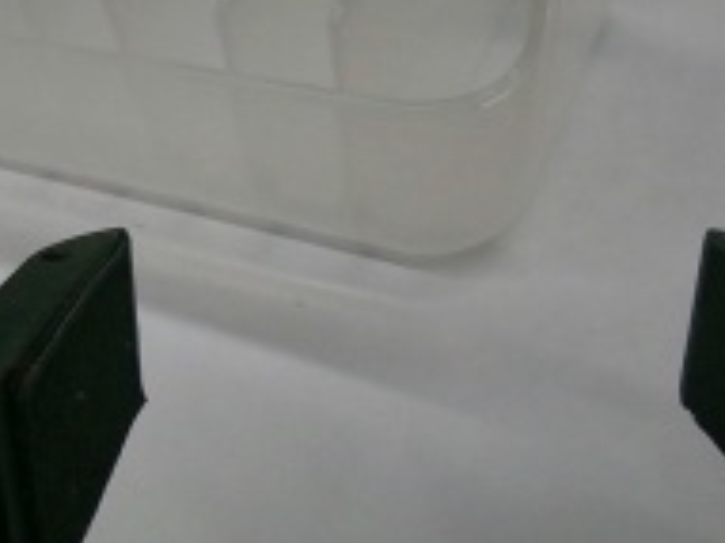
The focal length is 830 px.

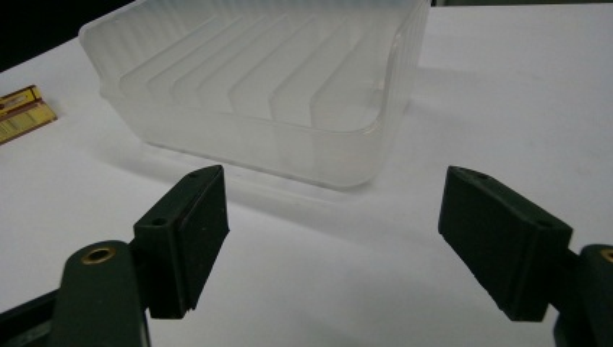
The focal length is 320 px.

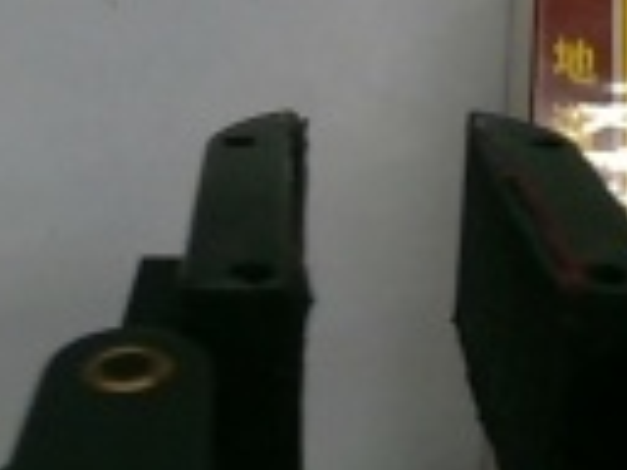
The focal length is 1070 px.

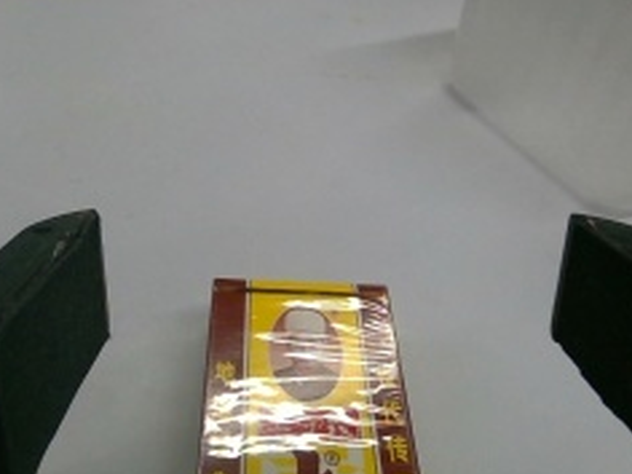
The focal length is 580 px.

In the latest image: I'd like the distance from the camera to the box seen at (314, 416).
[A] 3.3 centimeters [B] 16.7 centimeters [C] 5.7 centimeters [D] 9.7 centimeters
B
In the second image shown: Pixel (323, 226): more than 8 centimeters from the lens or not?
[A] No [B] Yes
B
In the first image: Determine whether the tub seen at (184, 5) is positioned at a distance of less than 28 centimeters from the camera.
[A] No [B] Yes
B
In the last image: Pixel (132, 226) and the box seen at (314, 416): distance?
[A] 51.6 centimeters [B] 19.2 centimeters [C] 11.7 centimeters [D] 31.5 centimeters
C
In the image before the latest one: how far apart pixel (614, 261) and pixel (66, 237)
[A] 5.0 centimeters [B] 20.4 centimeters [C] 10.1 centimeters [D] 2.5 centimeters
C
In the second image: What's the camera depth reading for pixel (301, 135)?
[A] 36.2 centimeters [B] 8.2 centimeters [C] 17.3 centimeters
C
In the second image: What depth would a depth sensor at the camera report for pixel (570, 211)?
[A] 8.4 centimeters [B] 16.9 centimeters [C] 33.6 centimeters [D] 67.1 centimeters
B
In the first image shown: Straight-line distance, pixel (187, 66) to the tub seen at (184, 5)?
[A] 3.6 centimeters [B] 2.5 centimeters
A
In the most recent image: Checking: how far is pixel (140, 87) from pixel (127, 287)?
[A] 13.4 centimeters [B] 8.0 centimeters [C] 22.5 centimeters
A
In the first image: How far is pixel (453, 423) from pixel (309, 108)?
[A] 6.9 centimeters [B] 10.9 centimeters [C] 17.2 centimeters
A
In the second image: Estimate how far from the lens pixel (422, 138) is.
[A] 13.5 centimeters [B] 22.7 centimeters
B
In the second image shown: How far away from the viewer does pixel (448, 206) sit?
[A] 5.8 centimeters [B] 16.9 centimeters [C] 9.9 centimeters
C
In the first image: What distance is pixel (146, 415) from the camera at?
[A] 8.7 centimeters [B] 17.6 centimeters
B
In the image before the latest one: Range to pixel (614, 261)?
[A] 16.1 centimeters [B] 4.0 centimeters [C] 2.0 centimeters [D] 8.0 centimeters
D
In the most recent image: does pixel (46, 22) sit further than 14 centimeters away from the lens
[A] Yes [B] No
A
